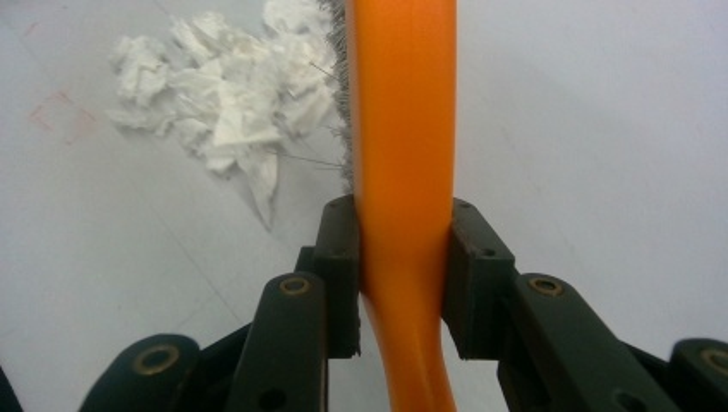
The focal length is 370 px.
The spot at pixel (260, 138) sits 0.227 m from the camera.
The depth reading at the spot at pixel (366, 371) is 0.177 m.
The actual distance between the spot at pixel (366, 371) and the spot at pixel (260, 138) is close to 0.145 m.
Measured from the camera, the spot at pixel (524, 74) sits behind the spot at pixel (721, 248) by 0.044 m.
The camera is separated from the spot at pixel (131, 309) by 0.198 m.
